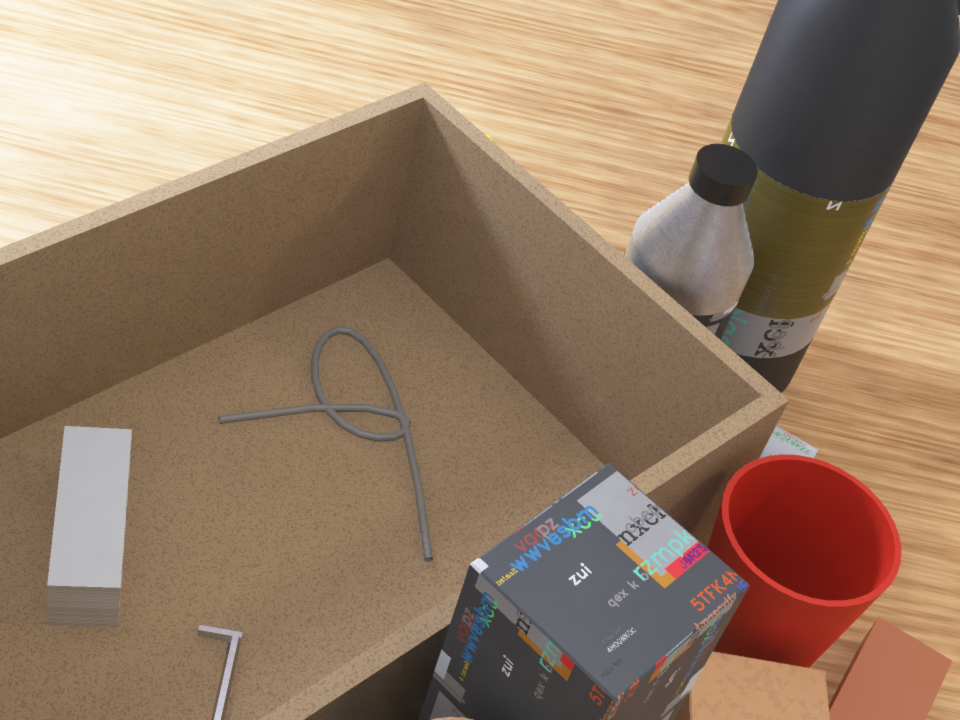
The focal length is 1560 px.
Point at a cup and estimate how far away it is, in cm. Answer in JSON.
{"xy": [804, 553], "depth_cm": 74.2}
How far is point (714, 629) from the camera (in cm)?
54.0
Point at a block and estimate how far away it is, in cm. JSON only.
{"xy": [89, 528], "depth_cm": 69.6}
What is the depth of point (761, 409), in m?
0.707
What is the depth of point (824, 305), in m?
0.834
